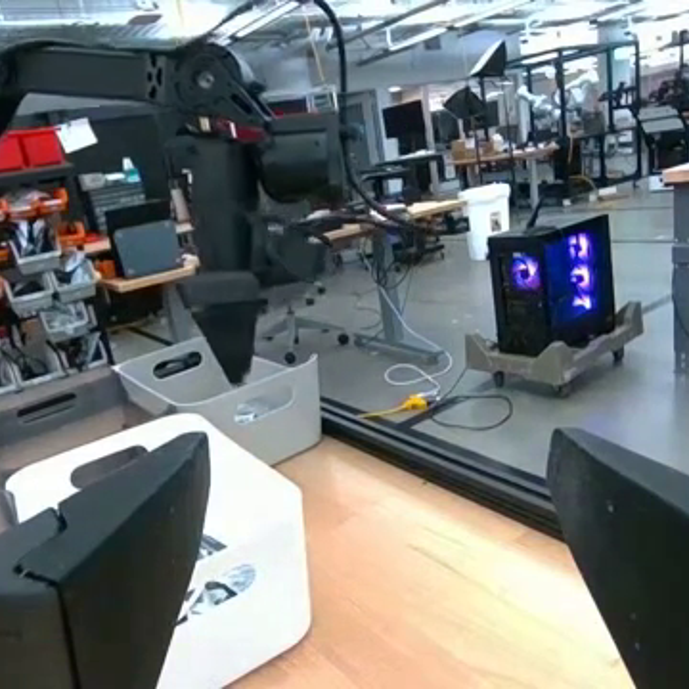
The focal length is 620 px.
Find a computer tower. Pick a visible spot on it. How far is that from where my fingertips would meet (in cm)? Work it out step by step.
Where the fingertips would meet: at (377, 451), depth ~ 10.9 cm
Computer tower: at (550, 261), depth ~ 247.4 cm
Forward = object depth - fingertip depth = 247.4 - 10.9 = 236.5 cm
Right of the fingertips ~ 92.3 cm
Down from the fingertips ~ -36.0 cm
Straight-line distance = sqrt(forward**2 + right**2 + down**2) = sqrt(236.5**2 + 92.3**2 + (-36.0)**2) = 256.4 cm
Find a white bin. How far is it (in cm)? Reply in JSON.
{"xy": [487, 200], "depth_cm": 395.1}
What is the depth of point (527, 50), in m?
4.538
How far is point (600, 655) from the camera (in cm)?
30.5
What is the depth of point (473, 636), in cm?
33.1
